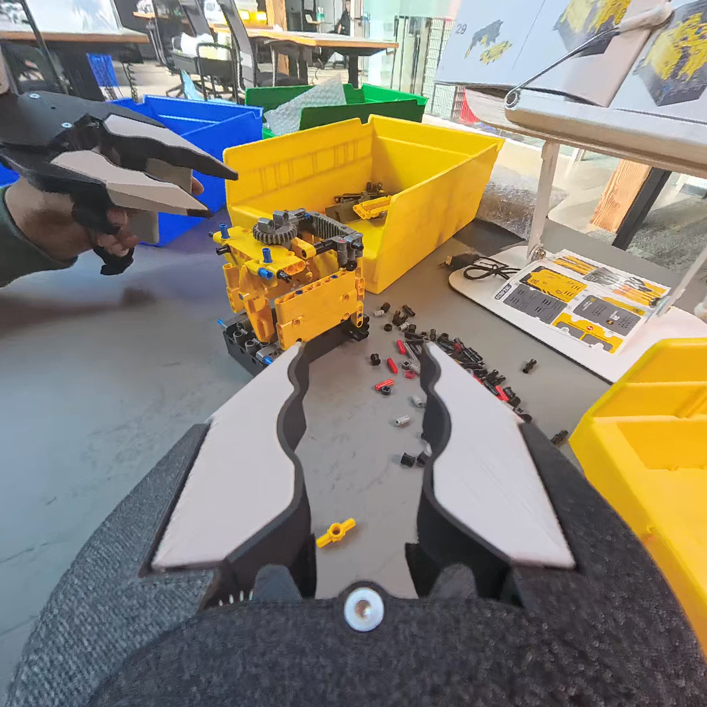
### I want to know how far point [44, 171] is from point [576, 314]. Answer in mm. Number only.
438

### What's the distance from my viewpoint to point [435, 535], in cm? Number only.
7.0

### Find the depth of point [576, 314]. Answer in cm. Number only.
34.0

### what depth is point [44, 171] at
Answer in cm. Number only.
25.4

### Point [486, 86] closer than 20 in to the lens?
Yep

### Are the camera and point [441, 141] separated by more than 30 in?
Nope

